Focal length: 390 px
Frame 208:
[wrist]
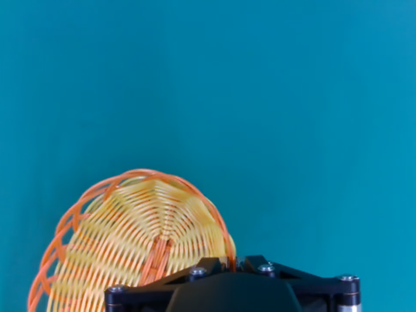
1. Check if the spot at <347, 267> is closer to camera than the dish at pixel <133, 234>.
No.
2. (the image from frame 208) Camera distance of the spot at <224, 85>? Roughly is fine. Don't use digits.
Thirty-two centimetres.
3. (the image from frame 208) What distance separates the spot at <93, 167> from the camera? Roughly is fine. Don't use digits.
Thirty-three centimetres.
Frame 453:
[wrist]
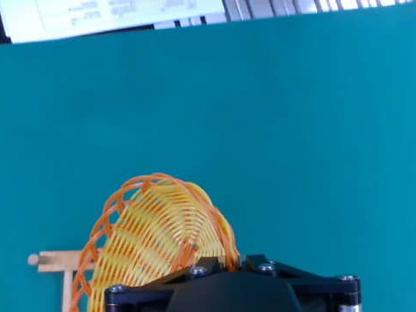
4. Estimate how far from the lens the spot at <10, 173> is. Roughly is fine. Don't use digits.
Forty-nine centimetres.
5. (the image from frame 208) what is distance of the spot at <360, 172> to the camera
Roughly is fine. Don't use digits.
Thirty-two centimetres.
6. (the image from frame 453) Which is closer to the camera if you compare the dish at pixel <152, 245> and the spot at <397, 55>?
The dish at pixel <152, 245>.
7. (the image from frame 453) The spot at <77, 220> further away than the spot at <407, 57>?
No.
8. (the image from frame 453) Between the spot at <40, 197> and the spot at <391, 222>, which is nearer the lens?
The spot at <40, 197>.
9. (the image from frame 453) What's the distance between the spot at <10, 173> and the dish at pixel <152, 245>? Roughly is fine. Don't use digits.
Thirty-one centimetres.
